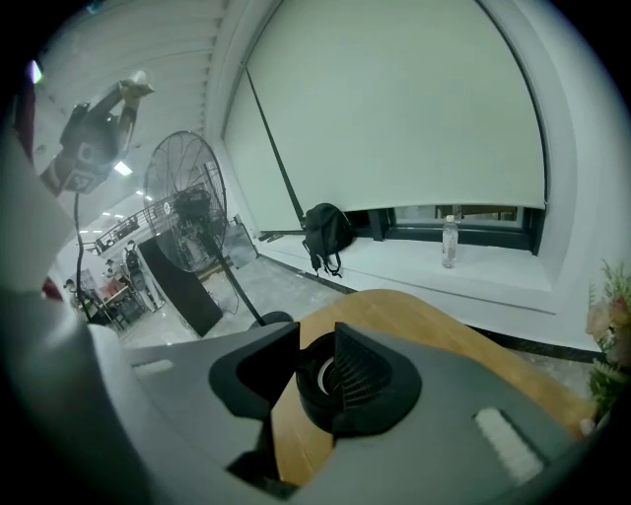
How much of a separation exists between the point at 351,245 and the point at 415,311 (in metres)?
0.75

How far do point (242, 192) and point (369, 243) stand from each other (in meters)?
2.64

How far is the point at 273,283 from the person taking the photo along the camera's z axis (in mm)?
1791

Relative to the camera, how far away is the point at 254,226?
2.80 metres

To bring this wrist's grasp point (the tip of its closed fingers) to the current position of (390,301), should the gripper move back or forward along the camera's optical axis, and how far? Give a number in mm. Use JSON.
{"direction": "forward", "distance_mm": 294}

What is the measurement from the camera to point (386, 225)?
3.152 feet

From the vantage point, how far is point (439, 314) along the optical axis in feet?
0.97

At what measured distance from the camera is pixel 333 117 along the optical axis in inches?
28.21

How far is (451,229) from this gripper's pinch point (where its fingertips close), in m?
0.65

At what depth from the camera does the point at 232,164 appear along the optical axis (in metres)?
2.41

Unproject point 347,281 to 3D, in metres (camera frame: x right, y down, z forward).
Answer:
(0.219, 0.245, 1.060)

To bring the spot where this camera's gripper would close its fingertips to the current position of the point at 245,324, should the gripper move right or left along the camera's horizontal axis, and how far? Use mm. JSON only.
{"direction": "left", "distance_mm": 702}

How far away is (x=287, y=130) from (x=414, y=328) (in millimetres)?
1454

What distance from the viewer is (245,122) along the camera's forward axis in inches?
54.68

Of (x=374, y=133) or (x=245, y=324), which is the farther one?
(x=245, y=324)

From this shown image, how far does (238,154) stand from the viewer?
6.484 feet

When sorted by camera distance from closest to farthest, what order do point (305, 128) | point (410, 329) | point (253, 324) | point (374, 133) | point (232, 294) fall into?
point (410, 329) → point (374, 133) → point (305, 128) → point (253, 324) → point (232, 294)

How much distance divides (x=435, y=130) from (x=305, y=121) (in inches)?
32.77

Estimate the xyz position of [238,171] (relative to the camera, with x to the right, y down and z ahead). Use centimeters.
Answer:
(-143.1, -138.8, 231.7)

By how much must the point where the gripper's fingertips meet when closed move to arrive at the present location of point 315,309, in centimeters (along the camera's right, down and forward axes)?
(-1.4, 44.7, 105.8)

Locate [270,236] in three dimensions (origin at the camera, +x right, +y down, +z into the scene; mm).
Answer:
(-793, -201, 2440)

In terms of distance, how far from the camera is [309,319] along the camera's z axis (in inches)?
17.93

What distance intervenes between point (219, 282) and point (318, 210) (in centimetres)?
244.6

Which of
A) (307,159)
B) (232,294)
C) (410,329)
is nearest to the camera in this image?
(410,329)

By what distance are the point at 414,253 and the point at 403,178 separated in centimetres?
39.6

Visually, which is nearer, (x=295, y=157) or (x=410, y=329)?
(x=410, y=329)
